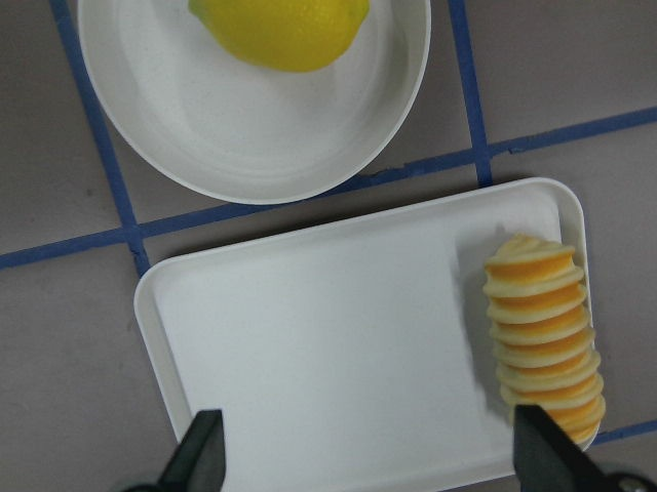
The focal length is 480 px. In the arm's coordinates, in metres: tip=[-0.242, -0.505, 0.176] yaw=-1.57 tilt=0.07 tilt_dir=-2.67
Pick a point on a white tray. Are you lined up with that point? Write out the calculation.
White tray: at (336, 340)
Spot straight below the gripper: (339, 283)
Error right in the image ≈ -0.003 m
Error up in the image ≈ -0.043 m
Image right, in the arm's axes = (cos(yaw), sin(yaw)) = (cos(-1.57), sin(-1.57)) = (0.001, -1.000)
Image up, in the arm's axes = (-sin(yaw), cos(yaw)) = (1.000, 0.001)
Move = error right × image right + error up × image up = -0.003 × (0.001, -1.000) + (-0.043) × (1.000, 0.001) = (-0.043, 0.003) m
Goal = tip + move = (-0.242, -0.505) + (-0.043, 0.003) = (-0.285, -0.502) m
Distance to move = √((-0.043)² + 0.003²) = 0.043 m
Lined up (within 0.02 m)? 0.043 ≥ 0.02, so no
